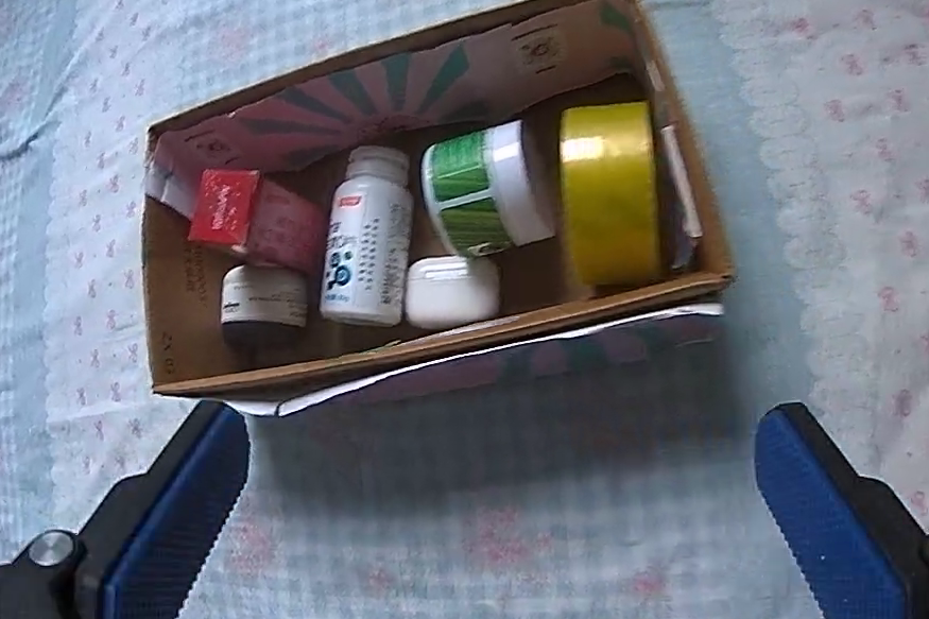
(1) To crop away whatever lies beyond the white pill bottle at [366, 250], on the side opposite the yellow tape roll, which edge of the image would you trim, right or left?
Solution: Left
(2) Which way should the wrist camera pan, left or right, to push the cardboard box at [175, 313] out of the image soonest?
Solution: Right
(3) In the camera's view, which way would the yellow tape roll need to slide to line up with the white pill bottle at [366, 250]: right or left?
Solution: Left
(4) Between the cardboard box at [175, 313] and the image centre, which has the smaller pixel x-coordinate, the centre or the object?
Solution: The object
